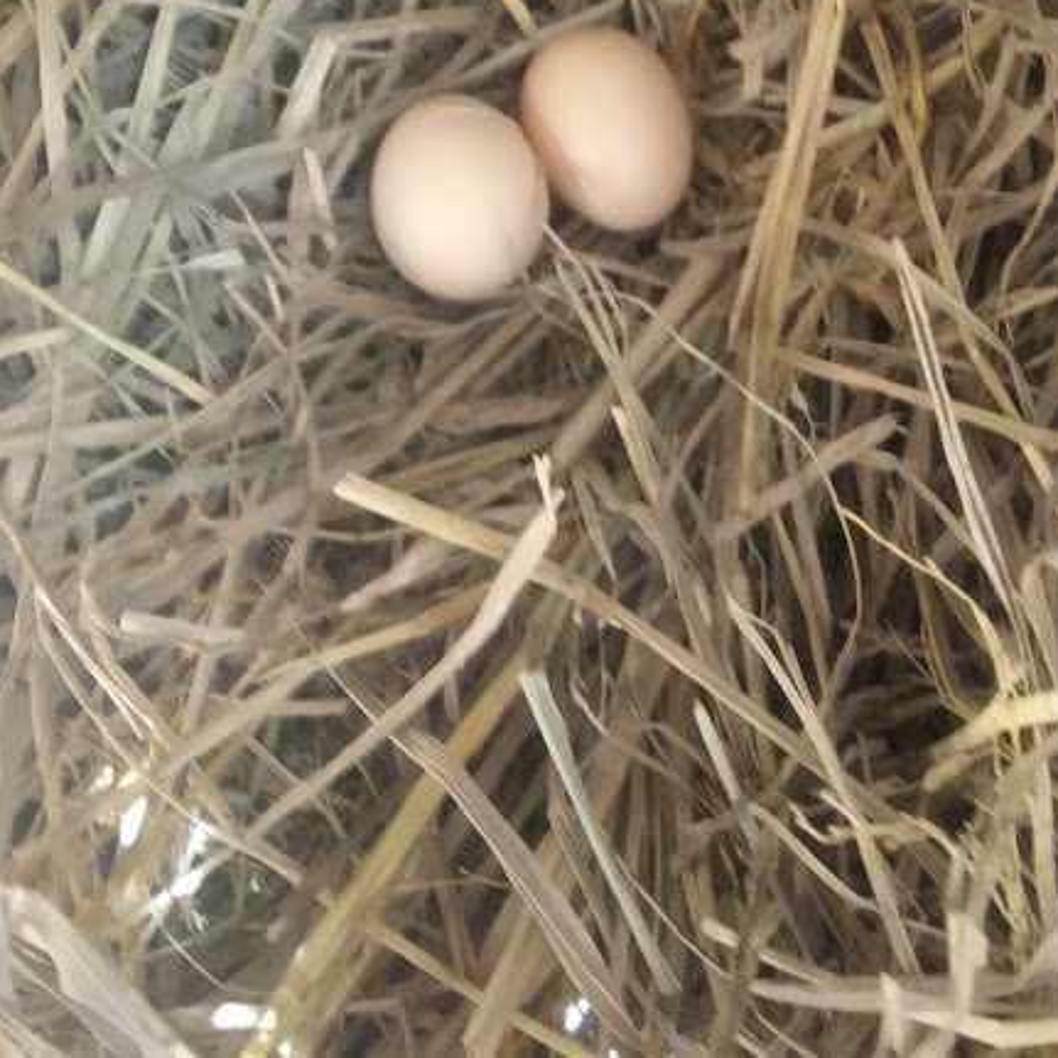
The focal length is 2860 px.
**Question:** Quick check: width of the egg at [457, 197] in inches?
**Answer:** Approx. 1.7 inches.

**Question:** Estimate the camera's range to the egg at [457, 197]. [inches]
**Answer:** Approx. 26.9 inches.

